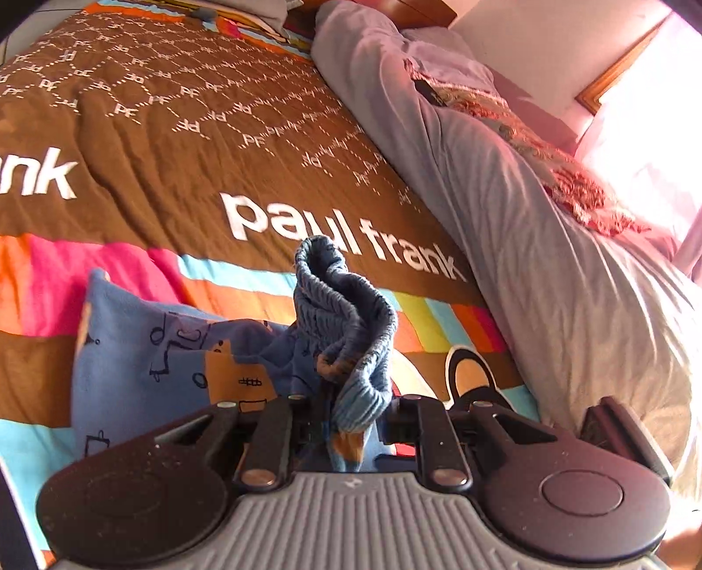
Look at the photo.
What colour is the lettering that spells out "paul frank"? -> white
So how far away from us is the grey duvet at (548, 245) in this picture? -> 424mm
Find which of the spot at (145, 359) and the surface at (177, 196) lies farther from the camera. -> the surface at (177, 196)
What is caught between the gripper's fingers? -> a blue garment with ribbed fabric
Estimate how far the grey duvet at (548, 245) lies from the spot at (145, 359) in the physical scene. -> 513mm
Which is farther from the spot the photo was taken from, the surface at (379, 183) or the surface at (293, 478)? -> the surface at (379, 183)
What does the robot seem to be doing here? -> It seems to be picking up or handling a piece of clothing on a bed.
